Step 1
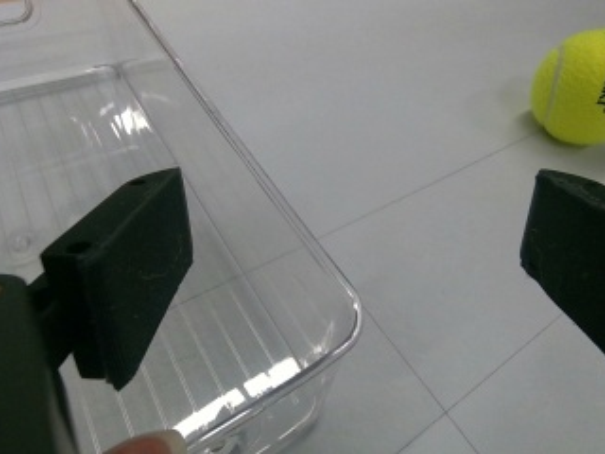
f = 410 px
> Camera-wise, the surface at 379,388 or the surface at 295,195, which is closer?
The surface at 379,388
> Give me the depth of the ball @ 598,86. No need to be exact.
~21 cm
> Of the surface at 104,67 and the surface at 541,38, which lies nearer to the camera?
The surface at 104,67
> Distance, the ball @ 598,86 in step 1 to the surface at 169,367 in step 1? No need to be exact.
~25 cm
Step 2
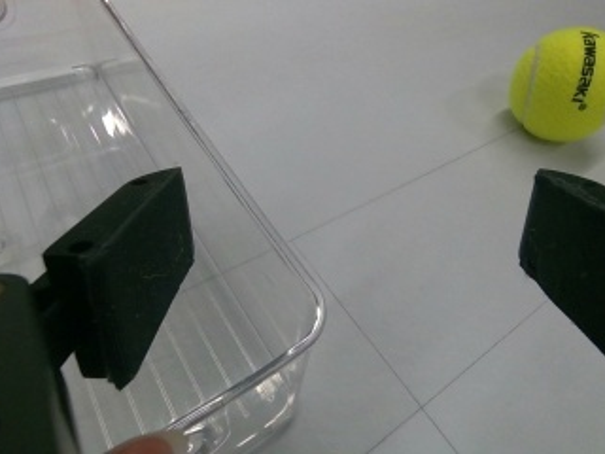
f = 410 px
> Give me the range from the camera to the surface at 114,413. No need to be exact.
~14 cm
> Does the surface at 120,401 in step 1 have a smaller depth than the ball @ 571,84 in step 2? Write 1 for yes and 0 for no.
1
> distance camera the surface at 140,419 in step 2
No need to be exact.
~14 cm
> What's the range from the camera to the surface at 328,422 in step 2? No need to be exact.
~14 cm
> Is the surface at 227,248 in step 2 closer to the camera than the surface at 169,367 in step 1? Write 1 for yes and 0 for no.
0
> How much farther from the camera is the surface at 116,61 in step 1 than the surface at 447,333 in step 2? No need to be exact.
10 cm
